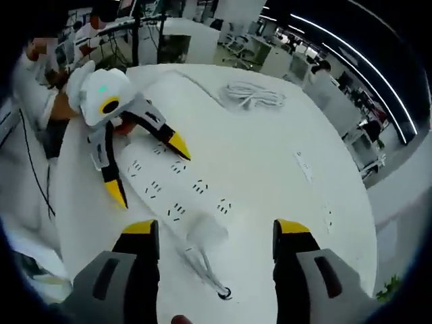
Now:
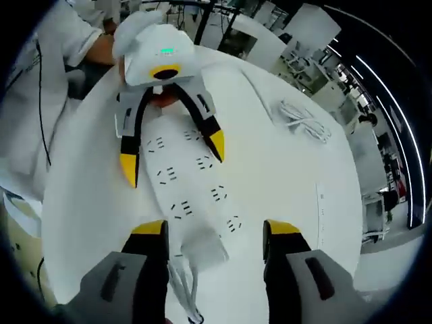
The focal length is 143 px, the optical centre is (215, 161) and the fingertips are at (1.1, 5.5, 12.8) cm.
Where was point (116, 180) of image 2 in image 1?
[111, 208]
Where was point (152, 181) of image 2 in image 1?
[143, 199]
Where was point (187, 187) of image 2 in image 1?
[173, 192]
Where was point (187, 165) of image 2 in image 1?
[166, 174]
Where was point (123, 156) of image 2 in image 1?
[107, 185]
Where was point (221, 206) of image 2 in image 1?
[207, 196]
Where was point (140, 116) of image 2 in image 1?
[110, 148]
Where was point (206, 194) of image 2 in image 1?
[191, 191]
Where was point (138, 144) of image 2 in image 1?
[116, 171]
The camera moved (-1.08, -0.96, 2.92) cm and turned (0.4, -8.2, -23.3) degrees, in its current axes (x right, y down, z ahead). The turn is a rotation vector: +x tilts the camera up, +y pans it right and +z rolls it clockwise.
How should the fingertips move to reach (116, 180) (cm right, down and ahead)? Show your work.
Match in image 1: (111, 208)
Lens distortion: too large to triangulate
Depth by eye ≈ 16.5 cm
Right of the camera ≈ -14.0 cm
Down from the camera ≈ 2.7 cm
Offset = (right, down, depth) − fingertips = (-14.0, 2.7, 16.5) − (1.1, 5.5, 12.8) = (-15.1, -2.8, 3.7) cm
Between the fingers? no
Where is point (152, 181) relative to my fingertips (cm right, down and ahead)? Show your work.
Match in image 1: (143, 199)
Lens distortion: too large to triangulate
Depth by eye ≈ 16.8 cm
Right of the camera ≈ -8.1 cm
Down from the camera ≈ 2.6 cm
Offset = (right, down, depth) − fingertips = (-8.1, 2.6, 16.8) − (1.1, 5.5, 12.8) = (-9.2, -2.9, 4.0) cm
Between the fingers? no
